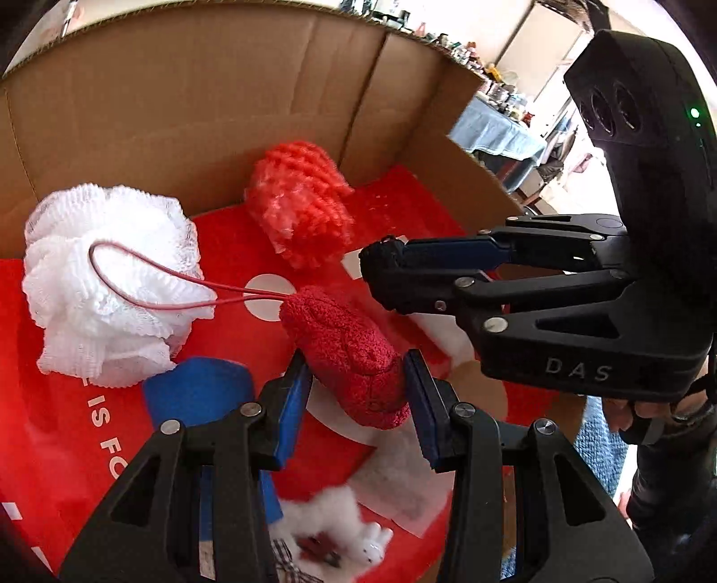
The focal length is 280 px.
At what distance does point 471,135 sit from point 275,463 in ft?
3.53

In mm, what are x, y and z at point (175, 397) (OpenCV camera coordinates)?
(-74, 45, 89)

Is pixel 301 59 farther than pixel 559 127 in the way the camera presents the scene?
No

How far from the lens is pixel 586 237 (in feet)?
0.32

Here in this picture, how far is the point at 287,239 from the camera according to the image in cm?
13.5

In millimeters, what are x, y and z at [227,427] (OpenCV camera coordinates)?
(-37, 41, 67)

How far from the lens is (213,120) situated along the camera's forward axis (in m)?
0.11

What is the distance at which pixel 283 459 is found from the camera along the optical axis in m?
0.07

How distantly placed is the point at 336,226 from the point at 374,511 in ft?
0.48

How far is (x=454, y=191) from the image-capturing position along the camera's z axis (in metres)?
0.20

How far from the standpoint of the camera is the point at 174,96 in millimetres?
87

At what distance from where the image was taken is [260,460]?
0.208 ft

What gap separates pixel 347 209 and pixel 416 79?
0.12 meters

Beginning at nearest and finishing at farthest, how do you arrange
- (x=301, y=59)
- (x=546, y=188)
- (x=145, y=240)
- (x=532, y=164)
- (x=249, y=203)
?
(x=145, y=240) < (x=301, y=59) < (x=249, y=203) < (x=532, y=164) < (x=546, y=188)

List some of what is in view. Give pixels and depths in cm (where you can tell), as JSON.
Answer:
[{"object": "red plush", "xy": [350, 354], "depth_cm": 10.3}, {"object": "small white furry toy", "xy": [340, 533]}, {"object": "white mesh pouf", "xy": [71, 299]}]

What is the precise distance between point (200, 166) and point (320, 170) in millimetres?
72

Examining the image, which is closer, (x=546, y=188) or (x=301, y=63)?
(x=301, y=63)

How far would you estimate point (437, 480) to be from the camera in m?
0.12
